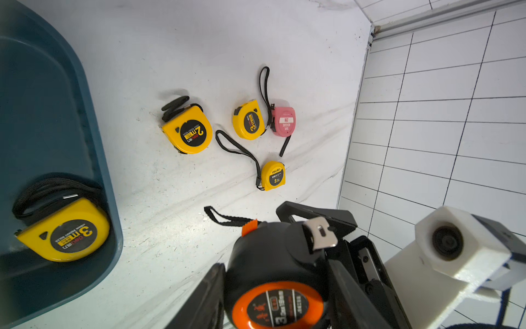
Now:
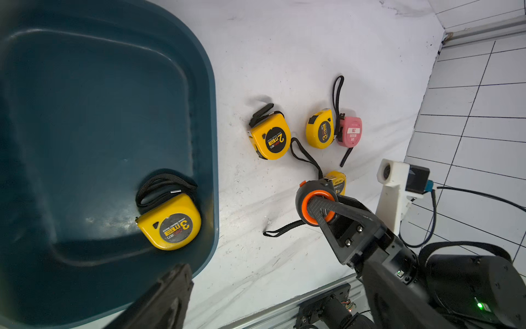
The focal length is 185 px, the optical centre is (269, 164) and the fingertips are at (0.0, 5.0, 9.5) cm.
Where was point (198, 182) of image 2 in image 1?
[102, 184]
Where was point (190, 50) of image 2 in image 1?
[50, 37]
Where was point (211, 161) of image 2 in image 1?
[99, 164]
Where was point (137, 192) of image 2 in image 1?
[14, 201]
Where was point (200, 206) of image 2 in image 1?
[108, 209]
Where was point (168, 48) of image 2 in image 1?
[31, 36]
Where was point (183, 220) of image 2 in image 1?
[83, 226]
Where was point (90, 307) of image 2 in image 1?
out of view
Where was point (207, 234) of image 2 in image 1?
[112, 241]
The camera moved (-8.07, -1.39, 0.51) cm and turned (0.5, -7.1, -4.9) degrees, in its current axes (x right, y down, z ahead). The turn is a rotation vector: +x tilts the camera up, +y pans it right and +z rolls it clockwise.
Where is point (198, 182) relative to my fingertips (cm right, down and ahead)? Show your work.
In image 1: (102, 184)
Lens distortion: small
With the camera's turn undone = (102, 184) rotated by (-0.5, 7.1, 4.9) degrees = (138, 172)
Shift in x = 138 - 198 = -60 px
Pixels from centre = 138 - 269 = -131 px
Depth = (focal length * move right - pixels from centre * move ahead) / shift = (185 * (-8.07) - (-131) * 0.51) / (-60) = (-1492.95 - (-66.81)) / (-60) = -1426.14 / (-60) = 23.8 cm
Right of the camera: about -9.2 cm
Down from the camera: about 2.1 cm
Offset = (right, down, depth) - fingertips = (-9.2, 2.1, 23.8) - (0.0, 5.0, 9.5) = (-9.2, -2.9, 14.3) cm
If I closed now, would that point be between the fingertips? no
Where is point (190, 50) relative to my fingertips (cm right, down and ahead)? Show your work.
In image 1: (50, 37)
Lens distortion: small
With the camera's turn undone = (50, 37) rotated by (-0.5, 7.1, 4.9) degrees = (109, 39)
Shift in x = 109 - 190 = -81 px
Pixels from centre = 109 - 269 = -160 px
Depth = (focal length * move right - pixels from centre * move ahead) / shift = (185 * (-8.07) - (-160) * 0.51) / (-81) = (-1492.95 - (-81.6)) / (-81) = -1411.35 / (-81) = 17.4 cm
Right of the camera: about -7.5 cm
Down from the camera: about -10.1 cm
Offset = (right, down, depth) - fingertips = (-7.5, -10.1, 17.4) - (0.0, 5.0, 9.5) = (-7.5, -15.1, 7.9) cm
If I closed now, would that point be between the fingertips? no
